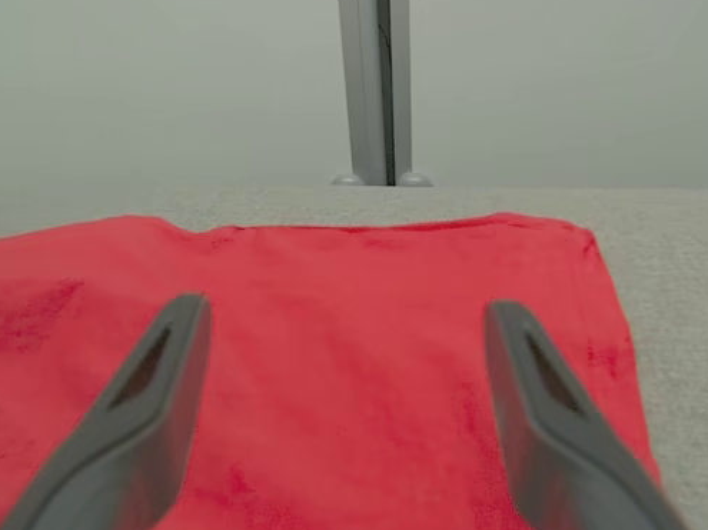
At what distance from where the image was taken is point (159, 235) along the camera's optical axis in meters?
0.372

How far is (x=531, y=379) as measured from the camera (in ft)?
0.292

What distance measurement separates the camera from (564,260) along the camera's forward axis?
0.327 meters

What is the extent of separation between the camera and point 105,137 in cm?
78.3

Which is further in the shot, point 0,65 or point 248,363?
point 0,65

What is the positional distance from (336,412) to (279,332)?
0.054 metres

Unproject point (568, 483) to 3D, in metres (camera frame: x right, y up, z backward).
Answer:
(0.024, -0.024, -0.078)

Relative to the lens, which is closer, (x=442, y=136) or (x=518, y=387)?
(x=518, y=387)

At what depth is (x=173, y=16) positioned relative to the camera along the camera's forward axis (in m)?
0.697

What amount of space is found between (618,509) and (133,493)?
2.05 inches

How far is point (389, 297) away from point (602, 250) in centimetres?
11.6

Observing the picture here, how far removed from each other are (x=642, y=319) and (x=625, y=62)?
42.8cm

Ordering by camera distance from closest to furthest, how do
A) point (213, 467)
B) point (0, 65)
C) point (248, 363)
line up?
point (213, 467), point (248, 363), point (0, 65)

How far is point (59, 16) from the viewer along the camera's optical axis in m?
0.719

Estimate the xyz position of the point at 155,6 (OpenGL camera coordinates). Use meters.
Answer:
(-0.196, 0.257, -0.695)

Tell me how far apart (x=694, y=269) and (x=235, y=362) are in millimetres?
215

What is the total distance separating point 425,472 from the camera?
22.2 centimetres

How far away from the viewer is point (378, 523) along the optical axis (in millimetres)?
205

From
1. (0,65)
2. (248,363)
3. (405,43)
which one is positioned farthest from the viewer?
(0,65)

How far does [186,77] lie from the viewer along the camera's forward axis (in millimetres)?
728

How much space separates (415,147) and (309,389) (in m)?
0.508

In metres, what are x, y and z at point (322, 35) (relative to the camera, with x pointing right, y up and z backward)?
(-0.030, 0.224, -0.682)
